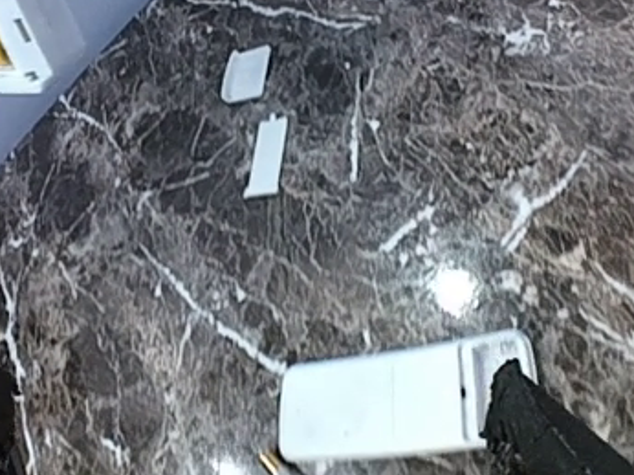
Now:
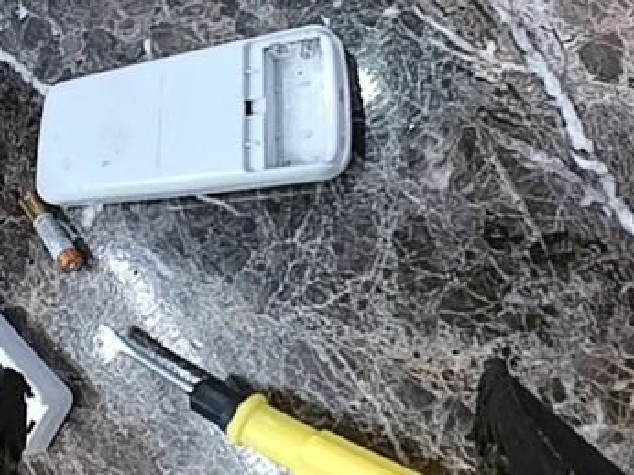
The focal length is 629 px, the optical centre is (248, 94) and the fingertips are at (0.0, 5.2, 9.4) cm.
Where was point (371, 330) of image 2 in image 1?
out of view
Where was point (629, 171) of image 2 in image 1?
out of view
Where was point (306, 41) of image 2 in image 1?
[505, 342]
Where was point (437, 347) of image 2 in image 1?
out of view
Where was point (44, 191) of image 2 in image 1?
[288, 453]
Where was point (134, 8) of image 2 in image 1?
[351, 303]
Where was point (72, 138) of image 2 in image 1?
[313, 412]
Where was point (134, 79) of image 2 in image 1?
[367, 368]
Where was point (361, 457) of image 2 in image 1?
out of view
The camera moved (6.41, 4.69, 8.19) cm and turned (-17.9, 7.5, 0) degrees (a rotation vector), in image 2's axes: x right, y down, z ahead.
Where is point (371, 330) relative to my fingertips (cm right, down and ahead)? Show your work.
Match in image 1: out of view, so can't triangulate
Depth ≈ 19.0 cm
Right of the camera ≈ 4.0 cm
Down from the camera ≈ 7.6 cm
Offset = (right, down, depth) - fingertips = (4.0, 7.6, 19.0) - (0.0, 5.2, 9.4) = (4.0, 2.4, 9.6) cm
Between the fingers? no
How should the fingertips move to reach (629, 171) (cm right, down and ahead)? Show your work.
Match in image 1: out of view, so can't triangulate
Depth ≈ 16.9 cm
Right of the camera ≈ 11.8 cm
Down from the camera ≈ 2.4 cm
Offset = (right, down, depth) - fingertips = (11.8, 2.4, 16.9) - (0.0, 5.2, 9.4) = (11.8, -2.8, 7.5) cm
Between the fingers? no
